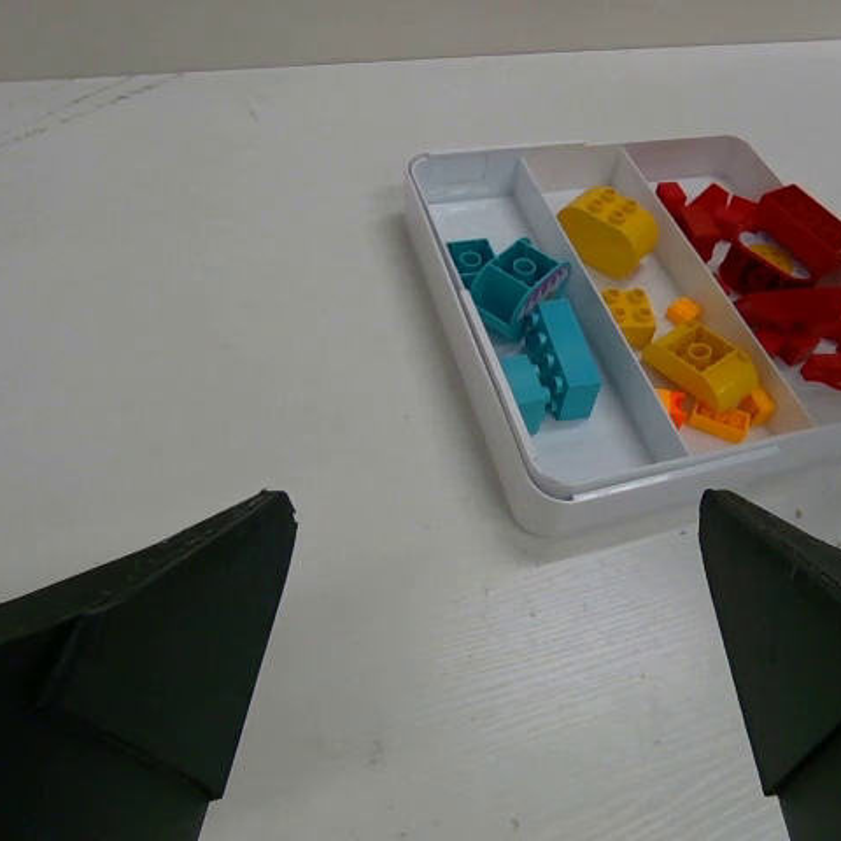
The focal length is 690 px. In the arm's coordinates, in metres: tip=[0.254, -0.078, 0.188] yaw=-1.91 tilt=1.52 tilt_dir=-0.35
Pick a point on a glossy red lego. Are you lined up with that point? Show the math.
Glossy red lego: pixel (791, 214)
Going straight down, the gripper lands at: (453, 715)
Error right in the picture ≈ 0.201 m
Error up in the picture ≈ 0.301 m
Picture right, in the arm's axes = (cos(yaw), sin(yaw)) = (cos(-1.91), sin(-1.91)) = (-0.333, -0.943)
Picture up, in the arm's axes = (-sin(yaw), cos(yaw)) = (0.943, -0.333)
Move = error right × picture right + error up × picture up = 0.201 × (-0.333, -0.943) + 0.301 × (0.943, -0.333) = (0.217, -0.290) m
New position = tip + move = (0.254, -0.078) + (0.217, -0.290) = (0.471, -0.368) m
Length of the move = √(0.217² + (-0.290)²) = 0.362 m
Lined up (within 0.02 m)? 0.362 ≥ 0.02, so no
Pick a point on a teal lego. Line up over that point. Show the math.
Teal lego: pixel (558, 349)
Going straight down, the gripper lands at: (453, 715)
Error right in the picture ≈ 0.045 m
Error up in the picture ≈ 0.179 m
Picture right, in the arm's axes = (cos(yaw), sin(yaw)) = (cos(-1.91), sin(-1.91)) = (-0.333, -0.943)
Picture up, in the arm's axes = (-sin(yaw), cos(yaw)) = (0.943, -0.333)
Move = error right × picture right + error up × picture up = 0.045 × (-0.333, -0.943) + 0.179 × (0.943, -0.333) = (0.154, -0.102) m
New position = tip + move = (0.254, -0.078) + (0.154, -0.102) = (0.408, -0.180) m
Length of the move = √(0.154² + (-0.102)²) = 0.185 m
Lined up already (within 0.02 m)? 0.185 ≥ 0.02, so no
